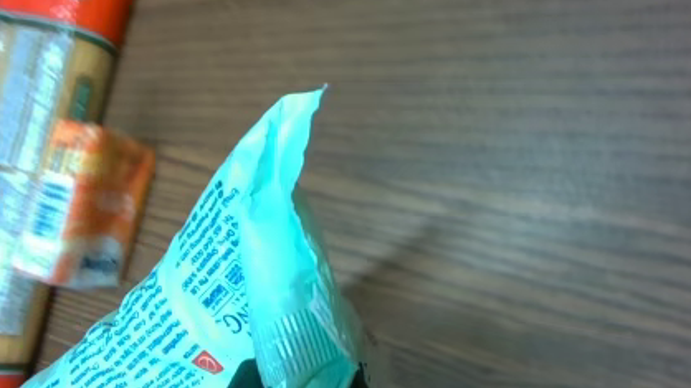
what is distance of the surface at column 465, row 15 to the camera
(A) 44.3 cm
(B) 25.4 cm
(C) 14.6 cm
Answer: B
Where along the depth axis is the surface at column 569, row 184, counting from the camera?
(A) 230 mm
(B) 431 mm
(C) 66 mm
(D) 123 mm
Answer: A
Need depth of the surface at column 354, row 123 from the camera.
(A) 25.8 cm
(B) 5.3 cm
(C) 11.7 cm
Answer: A
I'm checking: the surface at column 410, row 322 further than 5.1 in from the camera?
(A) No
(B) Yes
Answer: B
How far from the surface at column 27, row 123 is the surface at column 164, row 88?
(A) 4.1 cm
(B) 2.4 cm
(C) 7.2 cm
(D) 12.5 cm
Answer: C
